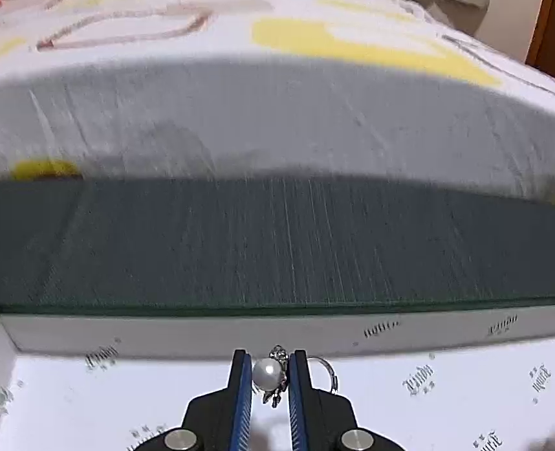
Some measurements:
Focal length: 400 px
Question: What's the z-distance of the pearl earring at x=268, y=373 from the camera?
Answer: 12.2 centimeters

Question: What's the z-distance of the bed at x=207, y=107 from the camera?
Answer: 32.1 centimeters

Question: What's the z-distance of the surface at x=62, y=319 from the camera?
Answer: 14.8 centimeters

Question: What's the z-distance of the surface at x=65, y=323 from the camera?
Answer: 14.9 centimeters

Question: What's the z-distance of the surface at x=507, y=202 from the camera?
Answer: 34.1 centimeters

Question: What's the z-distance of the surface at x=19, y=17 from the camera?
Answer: 64.8 centimeters

